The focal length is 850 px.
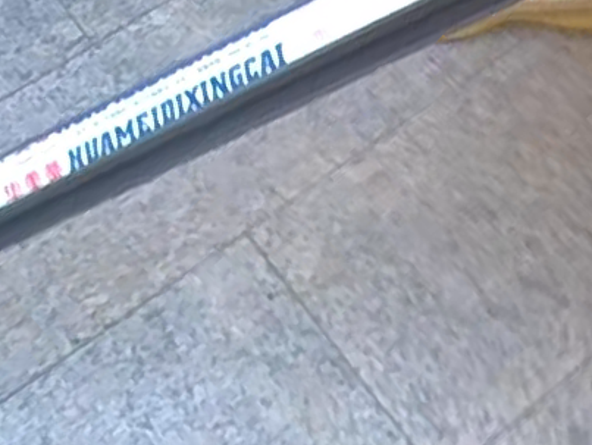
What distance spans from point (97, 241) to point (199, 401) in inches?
7.76

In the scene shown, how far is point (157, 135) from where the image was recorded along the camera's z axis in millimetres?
596

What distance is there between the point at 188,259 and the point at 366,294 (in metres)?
0.18

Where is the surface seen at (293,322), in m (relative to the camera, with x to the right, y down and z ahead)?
(-0.004, 0.096, 0.847)

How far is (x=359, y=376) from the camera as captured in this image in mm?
831

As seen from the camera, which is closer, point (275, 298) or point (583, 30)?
point (275, 298)

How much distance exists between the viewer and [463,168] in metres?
0.92

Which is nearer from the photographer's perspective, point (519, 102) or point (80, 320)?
point (80, 320)

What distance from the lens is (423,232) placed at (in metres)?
0.88

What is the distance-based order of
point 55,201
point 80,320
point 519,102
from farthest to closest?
1. point 519,102
2. point 80,320
3. point 55,201

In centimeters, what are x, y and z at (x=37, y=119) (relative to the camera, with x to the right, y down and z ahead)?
(-29.0, -11.5, 93.2)

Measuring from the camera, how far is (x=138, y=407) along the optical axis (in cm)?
81.6

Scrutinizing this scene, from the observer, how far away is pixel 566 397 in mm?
824

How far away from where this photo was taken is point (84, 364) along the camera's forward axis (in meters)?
0.83

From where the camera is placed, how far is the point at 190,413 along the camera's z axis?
2.675ft

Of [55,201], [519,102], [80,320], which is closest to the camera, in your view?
[55,201]

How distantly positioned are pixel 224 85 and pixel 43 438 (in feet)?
1.37

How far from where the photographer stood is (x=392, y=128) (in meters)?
0.94

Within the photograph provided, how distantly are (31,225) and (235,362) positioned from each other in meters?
0.27

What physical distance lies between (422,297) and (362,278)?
6.1 cm

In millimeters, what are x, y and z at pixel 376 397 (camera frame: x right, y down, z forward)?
(74, 161, 825)

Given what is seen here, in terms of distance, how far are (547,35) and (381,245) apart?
0.33 meters
